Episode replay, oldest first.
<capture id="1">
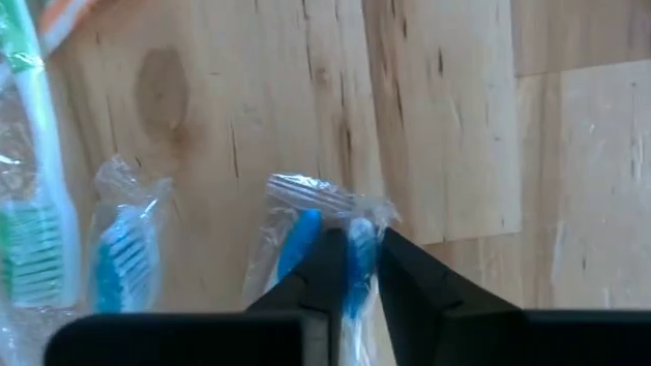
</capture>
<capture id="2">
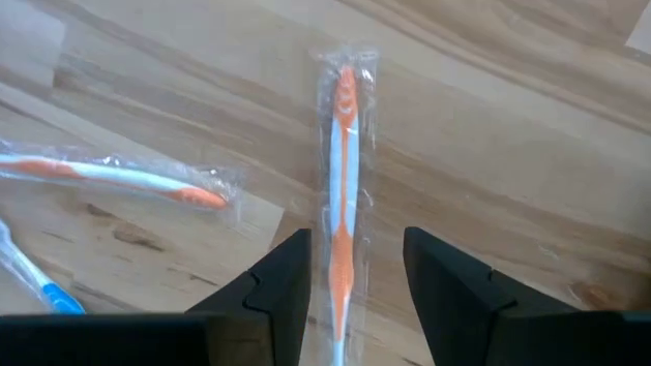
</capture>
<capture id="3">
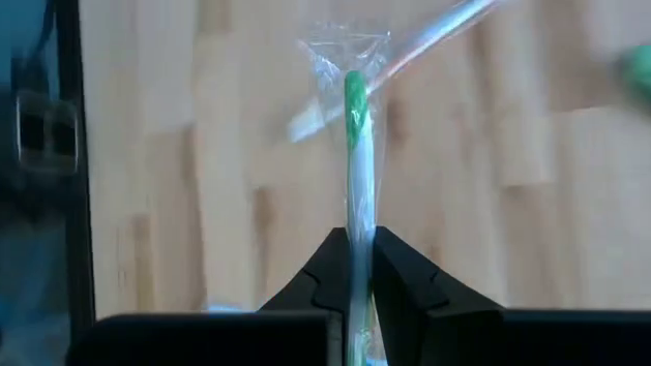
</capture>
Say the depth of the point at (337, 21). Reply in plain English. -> Depth: 10.2 inches.
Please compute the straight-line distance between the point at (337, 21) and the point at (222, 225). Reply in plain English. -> About 7.2 inches.
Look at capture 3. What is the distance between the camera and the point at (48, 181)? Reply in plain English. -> 10.2 inches from the camera.
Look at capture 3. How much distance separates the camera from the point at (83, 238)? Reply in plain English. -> 10.8 inches.
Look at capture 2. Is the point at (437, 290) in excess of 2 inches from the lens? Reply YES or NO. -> YES.
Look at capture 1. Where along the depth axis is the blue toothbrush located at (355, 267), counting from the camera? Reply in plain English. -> It's about 3.6 inches away.
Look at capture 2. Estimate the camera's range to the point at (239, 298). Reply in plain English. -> It's roughly 2.4 inches from the lens.
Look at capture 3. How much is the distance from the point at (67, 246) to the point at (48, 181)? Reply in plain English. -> Best guess: 2.2 inches.
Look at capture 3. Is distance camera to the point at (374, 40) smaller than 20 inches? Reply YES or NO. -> YES.
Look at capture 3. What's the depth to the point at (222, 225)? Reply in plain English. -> The point at (222, 225) sits about 10.2 inches away.
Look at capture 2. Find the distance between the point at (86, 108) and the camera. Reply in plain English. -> It's roughly 7.2 inches from the lens.
